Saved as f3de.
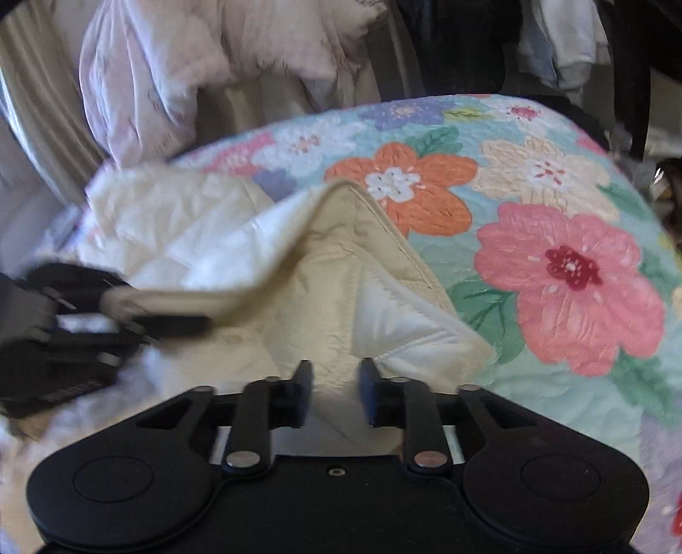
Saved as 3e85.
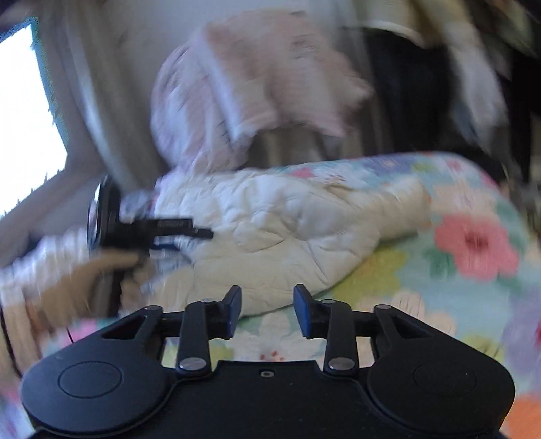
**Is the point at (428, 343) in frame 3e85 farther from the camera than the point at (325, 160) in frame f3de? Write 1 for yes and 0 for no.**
0

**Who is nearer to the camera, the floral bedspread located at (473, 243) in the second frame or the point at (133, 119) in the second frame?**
floral bedspread located at (473, 243) in the second frame

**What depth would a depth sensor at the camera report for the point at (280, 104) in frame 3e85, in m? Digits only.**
0.766

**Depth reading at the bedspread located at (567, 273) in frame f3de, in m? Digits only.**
0.168

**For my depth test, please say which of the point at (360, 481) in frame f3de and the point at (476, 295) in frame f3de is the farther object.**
point at (476, 295) in frame f3de

